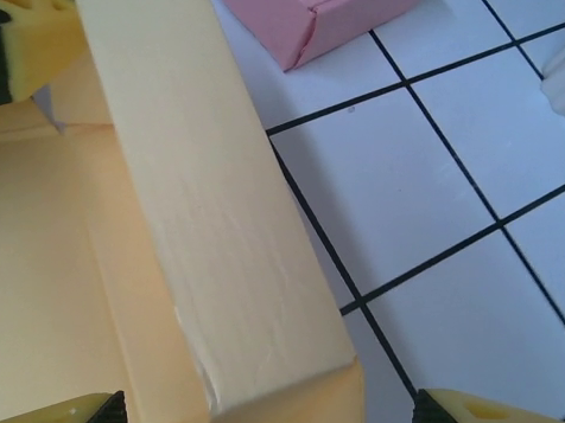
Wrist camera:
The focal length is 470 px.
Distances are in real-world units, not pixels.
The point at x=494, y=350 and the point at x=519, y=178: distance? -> Roughly 0.107 metres in a straight line.
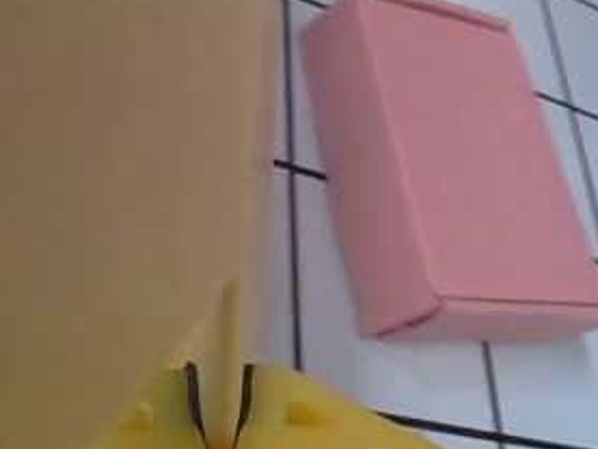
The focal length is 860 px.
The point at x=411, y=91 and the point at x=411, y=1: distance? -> Roughly 0.053 metres in a straight line.
